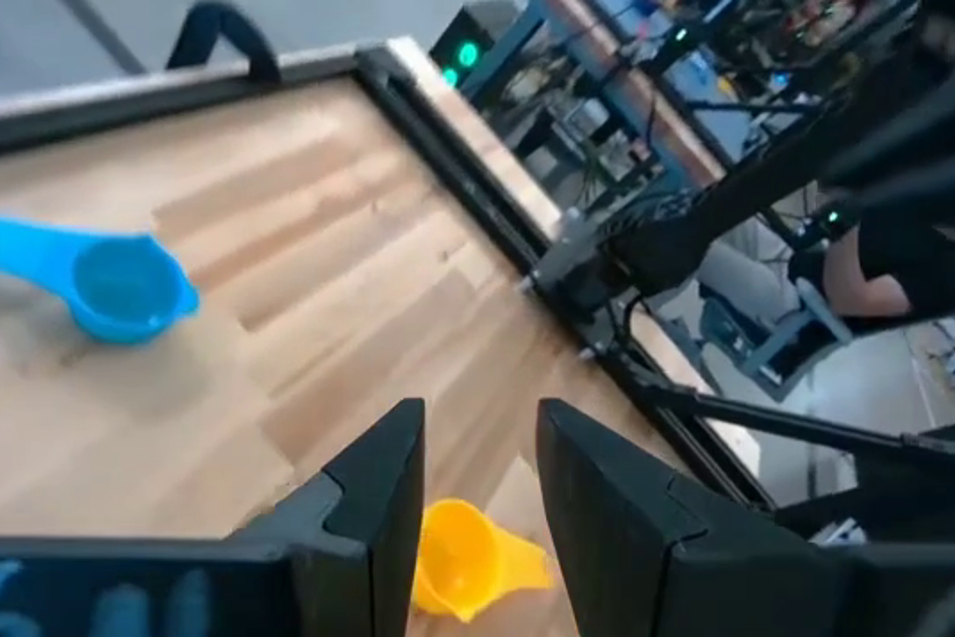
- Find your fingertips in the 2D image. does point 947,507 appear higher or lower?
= lower
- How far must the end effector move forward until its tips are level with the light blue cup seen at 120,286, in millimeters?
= 244
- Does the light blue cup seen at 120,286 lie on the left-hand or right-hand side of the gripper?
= left
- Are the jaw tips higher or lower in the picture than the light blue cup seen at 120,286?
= lower
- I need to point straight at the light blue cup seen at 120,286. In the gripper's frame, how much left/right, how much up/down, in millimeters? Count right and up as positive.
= -205, -42
